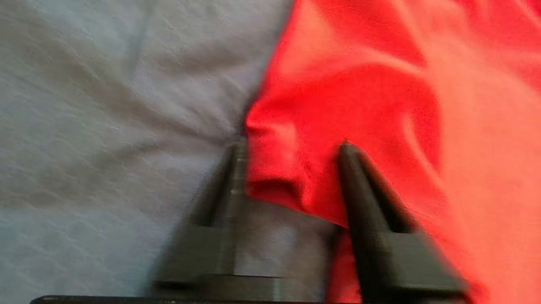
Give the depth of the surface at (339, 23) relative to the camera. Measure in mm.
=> Depth: 133 millimeters.
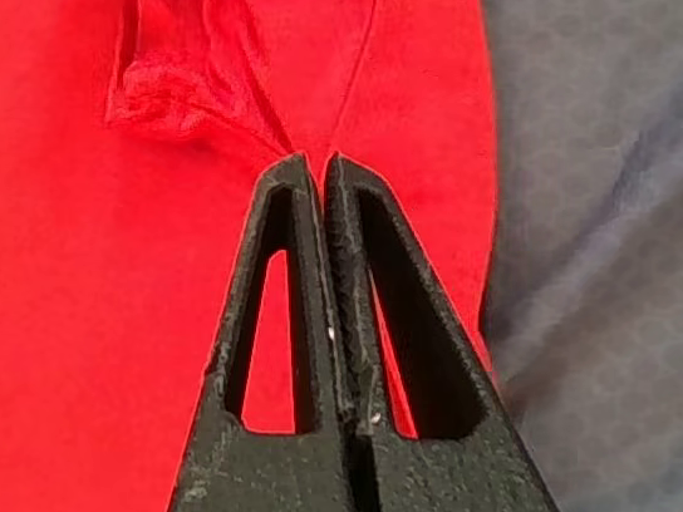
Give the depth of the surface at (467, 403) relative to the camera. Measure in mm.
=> Depth: 90 millimeters.
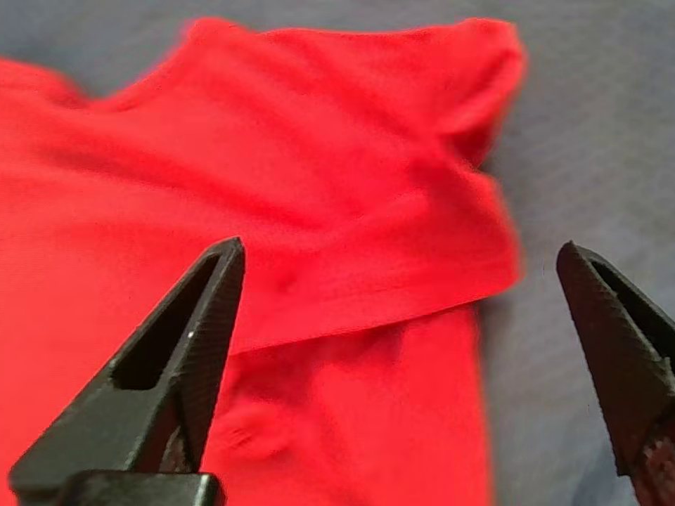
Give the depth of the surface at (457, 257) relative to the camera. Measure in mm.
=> Depth: 185 millimeters.
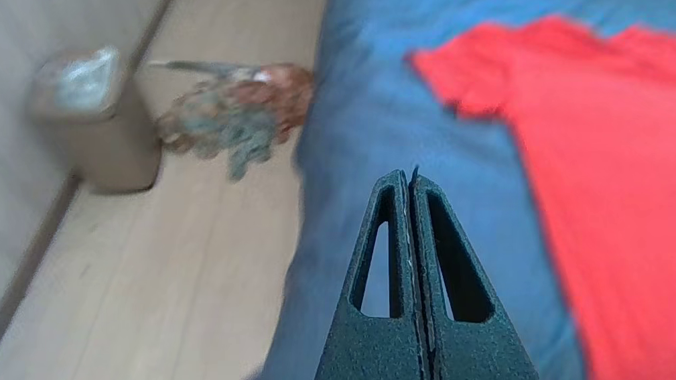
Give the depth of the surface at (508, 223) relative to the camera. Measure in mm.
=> Depth: 450 millimeters.
